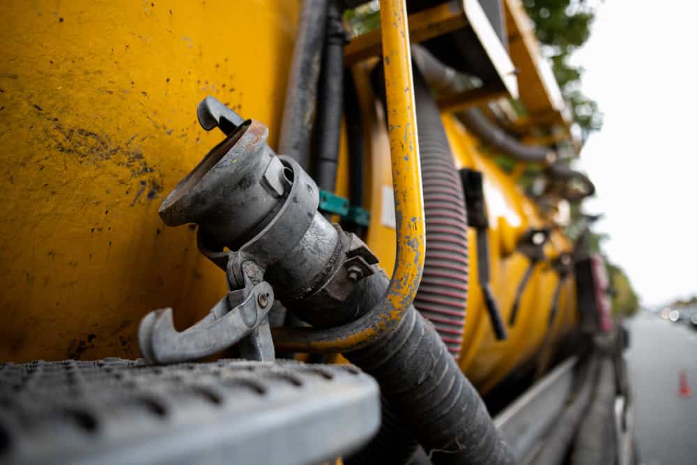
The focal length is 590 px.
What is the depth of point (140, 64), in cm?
72.5
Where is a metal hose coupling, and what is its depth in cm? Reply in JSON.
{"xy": [256, 248], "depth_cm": 68.5}
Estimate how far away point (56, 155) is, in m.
0.665
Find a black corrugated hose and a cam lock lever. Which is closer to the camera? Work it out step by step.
Black corrugated hose: pixel (438, 222), depth ≈ 106.9 cm
Cam lock lever: pixel (215, 325), depth ≈ 60.9 cm
Depths: 60.9 < 106.9
Answer: cam lock lever
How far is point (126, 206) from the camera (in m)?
0.719
